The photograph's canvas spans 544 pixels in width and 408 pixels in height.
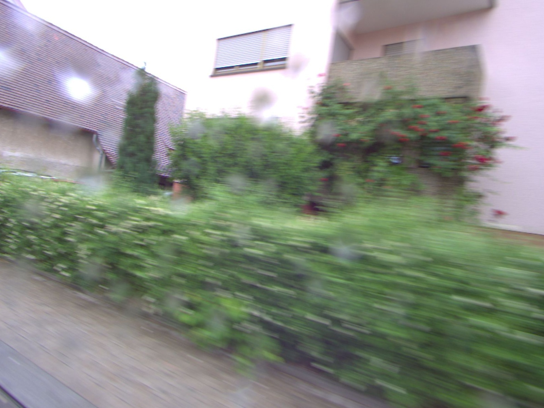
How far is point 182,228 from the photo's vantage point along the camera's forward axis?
138 inches

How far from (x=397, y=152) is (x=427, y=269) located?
6520 millimetres

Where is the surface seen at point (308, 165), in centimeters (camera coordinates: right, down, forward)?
(84, -85, 792)

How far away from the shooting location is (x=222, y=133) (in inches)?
305

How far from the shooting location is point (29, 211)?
15.9 ft

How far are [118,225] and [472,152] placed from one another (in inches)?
356

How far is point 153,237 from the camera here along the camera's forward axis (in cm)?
367

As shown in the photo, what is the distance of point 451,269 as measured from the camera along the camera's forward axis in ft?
7.53

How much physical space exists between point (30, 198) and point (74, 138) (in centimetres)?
1212

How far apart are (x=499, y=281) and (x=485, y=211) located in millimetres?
7971

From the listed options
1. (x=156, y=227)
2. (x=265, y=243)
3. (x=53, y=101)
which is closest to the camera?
(x=265, y=243)

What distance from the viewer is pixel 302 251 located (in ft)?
9.42

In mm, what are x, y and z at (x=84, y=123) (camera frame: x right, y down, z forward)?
(-8748, -3587, 15326)

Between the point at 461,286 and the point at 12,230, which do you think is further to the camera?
the point at 12,230

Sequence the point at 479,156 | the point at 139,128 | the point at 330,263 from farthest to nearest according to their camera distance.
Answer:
the point at 479,156 → the point at 139,128 → the point at 330,263

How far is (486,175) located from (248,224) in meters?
6.92

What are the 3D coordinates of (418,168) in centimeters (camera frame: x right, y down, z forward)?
(354, -81, 838)

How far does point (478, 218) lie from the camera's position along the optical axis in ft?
29.8

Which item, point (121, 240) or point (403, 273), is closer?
point (403, 273)

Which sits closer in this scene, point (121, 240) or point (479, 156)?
point (121, 240)

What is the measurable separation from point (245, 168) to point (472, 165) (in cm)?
509

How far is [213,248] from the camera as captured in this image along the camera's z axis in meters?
3.19

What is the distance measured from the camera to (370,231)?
8.95 feet
